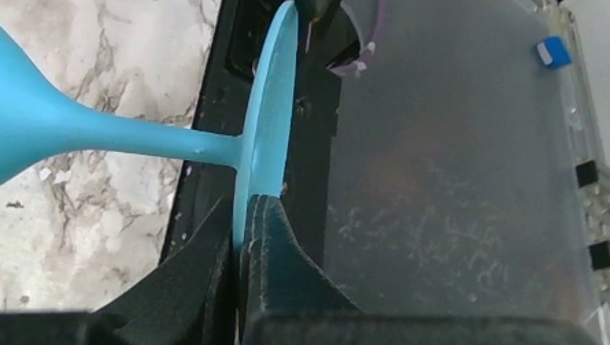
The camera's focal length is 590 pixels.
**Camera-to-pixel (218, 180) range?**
~42.5 cm

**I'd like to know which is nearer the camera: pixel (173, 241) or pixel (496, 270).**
Pixel (173, 241)

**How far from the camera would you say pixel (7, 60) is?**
~13.9 cm

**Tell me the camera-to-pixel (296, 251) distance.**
~10.7 cm

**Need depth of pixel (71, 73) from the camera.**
~38.0 cm

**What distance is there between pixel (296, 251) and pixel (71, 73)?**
~32.3 cm

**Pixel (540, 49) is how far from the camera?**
~82.9 cm

